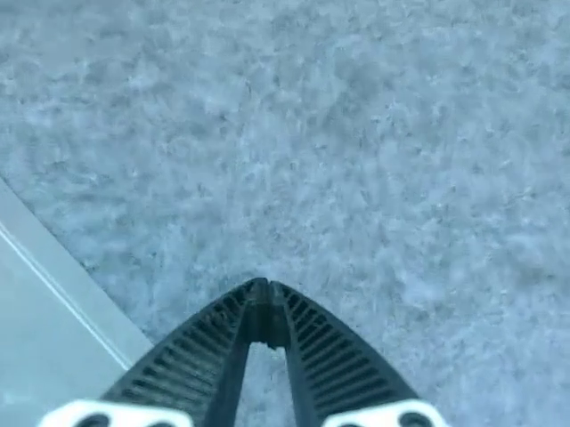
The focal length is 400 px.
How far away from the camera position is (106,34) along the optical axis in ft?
0.551

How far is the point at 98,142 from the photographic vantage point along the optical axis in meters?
0.160

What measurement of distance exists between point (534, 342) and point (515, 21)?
0.389 ft

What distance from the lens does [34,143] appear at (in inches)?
6.38

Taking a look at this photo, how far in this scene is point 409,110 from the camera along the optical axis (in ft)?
0.498

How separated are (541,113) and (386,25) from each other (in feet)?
0.219

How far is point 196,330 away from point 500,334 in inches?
3.98

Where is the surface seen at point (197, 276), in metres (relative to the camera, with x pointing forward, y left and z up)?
(0.148, 0.036, -0.023)

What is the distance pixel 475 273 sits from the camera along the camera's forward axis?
0.140 m

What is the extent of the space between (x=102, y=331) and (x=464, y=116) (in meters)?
0.155

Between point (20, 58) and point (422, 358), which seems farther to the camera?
point (20, 58)

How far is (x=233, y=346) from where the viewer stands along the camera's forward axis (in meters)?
0.101

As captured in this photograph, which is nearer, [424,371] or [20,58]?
[424,371]

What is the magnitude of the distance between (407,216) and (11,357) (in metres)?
0.155

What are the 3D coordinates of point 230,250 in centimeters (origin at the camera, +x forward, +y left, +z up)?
(14.9, 2.4, -1.4)

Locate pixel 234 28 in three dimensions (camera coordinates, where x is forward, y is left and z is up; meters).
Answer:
(0.163, 0.025, 0.075)

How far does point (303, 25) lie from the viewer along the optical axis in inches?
6.33

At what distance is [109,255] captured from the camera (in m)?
0.152

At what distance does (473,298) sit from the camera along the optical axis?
139 mm

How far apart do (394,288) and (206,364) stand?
0.075 metres
